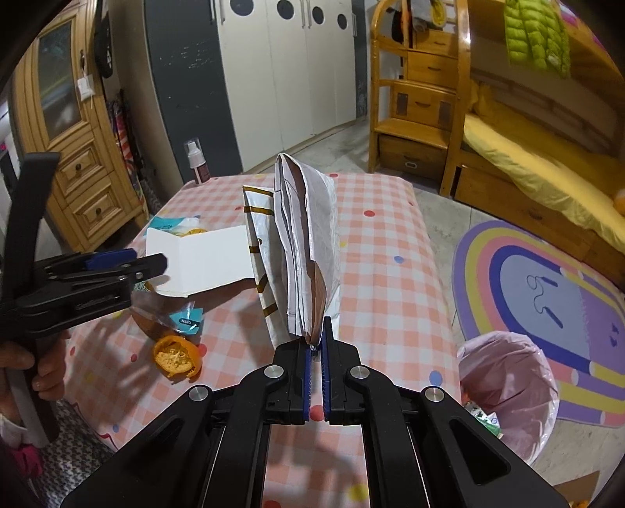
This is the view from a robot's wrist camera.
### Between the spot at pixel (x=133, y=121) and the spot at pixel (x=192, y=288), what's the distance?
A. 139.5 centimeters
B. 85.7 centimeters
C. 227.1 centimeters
A

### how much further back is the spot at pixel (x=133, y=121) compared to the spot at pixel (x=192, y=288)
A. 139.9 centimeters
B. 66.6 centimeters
B

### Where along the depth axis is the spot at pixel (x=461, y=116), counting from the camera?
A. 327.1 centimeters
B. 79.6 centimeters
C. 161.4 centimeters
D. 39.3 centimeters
B

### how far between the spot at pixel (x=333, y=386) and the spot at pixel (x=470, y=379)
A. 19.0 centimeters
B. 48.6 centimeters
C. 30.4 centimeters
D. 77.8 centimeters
B

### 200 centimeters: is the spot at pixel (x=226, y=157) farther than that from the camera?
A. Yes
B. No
B

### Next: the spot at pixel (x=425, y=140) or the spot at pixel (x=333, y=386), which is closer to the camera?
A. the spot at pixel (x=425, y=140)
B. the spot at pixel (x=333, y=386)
B

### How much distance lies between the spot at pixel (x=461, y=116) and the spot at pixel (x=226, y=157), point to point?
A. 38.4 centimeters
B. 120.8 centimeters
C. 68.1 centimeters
B

